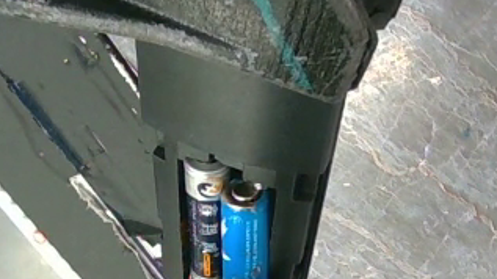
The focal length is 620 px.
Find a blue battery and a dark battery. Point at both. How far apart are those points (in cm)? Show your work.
Blue battery: at (245, 198), depth: about 12.6 cm
Dark battery: at (203, 177), depth: about 12.4 cm
Gap in the image plane: about 0.9 cm
Depth gap = 12.6 - 12.4 = 0.2 cm
Distance = sqrt(gap in the image plane^2 + depth gap^2) = sqrt(0.9^2 + 0.2^2) = 0.9 cm
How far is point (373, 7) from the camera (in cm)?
9.7
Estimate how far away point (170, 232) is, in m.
0.143
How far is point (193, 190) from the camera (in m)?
0.128
